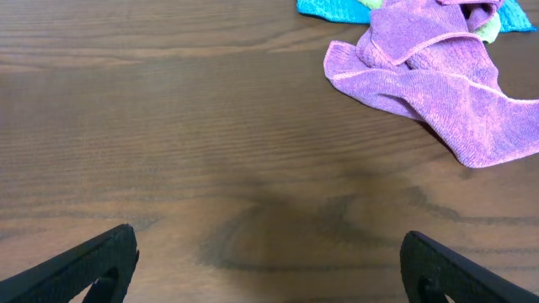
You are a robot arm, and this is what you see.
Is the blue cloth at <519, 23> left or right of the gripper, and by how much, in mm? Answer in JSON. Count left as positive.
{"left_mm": -315}
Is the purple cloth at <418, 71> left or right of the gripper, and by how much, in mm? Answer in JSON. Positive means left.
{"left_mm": -134}
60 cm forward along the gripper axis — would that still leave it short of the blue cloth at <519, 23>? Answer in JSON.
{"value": false}
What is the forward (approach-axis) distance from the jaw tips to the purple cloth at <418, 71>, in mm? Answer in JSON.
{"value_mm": 179}
